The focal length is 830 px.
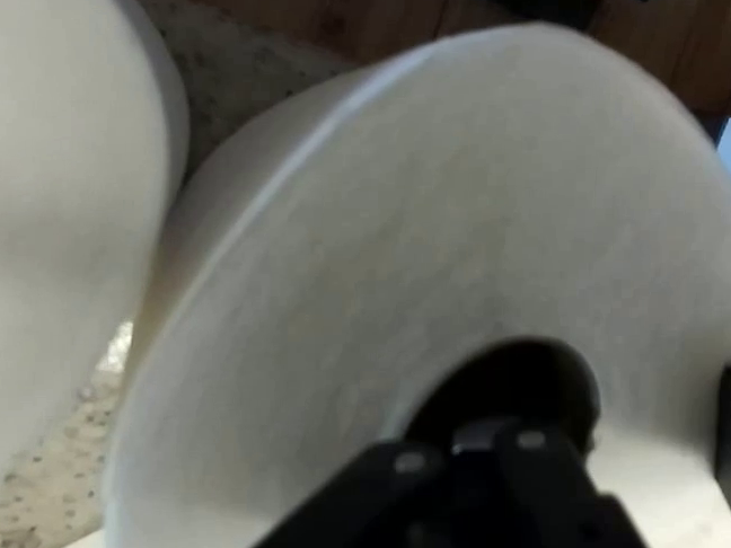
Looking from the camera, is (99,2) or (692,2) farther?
(692,2)

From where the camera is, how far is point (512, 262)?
123 mm

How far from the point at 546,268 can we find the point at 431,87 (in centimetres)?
3.2

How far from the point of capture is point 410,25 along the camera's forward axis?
1.073 m

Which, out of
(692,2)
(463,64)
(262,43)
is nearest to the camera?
(463,64)

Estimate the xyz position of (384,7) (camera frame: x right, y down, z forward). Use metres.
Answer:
(0.026, -0.335, 1.064)

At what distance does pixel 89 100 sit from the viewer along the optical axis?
0.121m

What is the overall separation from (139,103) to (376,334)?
47 millimetres

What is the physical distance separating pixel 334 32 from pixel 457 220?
98.7 centimetres

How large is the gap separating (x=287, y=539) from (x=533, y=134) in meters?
0.065

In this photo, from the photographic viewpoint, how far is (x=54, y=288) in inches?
5.00

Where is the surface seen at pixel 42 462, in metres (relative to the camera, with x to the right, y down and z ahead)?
(-0.091, 0.054, 0.248)

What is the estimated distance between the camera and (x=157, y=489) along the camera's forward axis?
12.3cm

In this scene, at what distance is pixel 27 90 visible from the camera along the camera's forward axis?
0.118 meters

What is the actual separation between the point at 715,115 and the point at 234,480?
3.704 feet

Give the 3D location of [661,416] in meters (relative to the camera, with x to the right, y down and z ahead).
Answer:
(0.051, 0.024, 0.136)

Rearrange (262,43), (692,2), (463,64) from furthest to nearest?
(692,2) → (262,43) → (463,64)

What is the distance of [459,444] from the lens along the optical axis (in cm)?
13.5

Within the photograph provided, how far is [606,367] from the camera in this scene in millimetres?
131

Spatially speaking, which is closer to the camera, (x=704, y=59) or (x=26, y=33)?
(x=26, y=33)

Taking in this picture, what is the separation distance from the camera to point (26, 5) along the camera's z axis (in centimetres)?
11.5

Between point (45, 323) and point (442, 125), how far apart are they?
0.212ft

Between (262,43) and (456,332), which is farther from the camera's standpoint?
(262,43)
